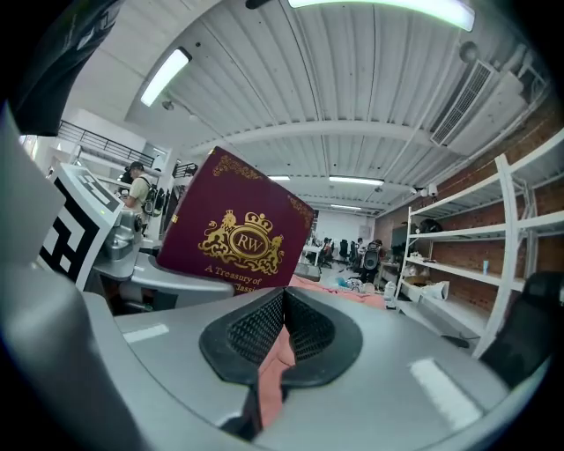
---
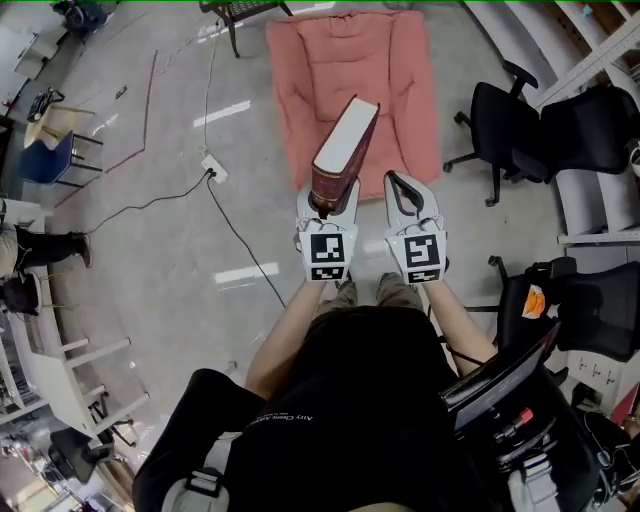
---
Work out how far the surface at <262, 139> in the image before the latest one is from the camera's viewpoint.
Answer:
Approximately 2.10m.
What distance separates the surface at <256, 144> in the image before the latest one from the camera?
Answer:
Roughly 2.53m from the viewpoint.
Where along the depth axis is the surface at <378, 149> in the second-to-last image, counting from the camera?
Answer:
Approximately 1.93m.
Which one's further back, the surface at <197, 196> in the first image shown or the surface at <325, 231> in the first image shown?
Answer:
The surface at <325, 231> in the first image shown, by depth.
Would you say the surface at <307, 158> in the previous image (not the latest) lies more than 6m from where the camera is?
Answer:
nope
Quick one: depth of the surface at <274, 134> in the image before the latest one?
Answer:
Maybe 1.93m.
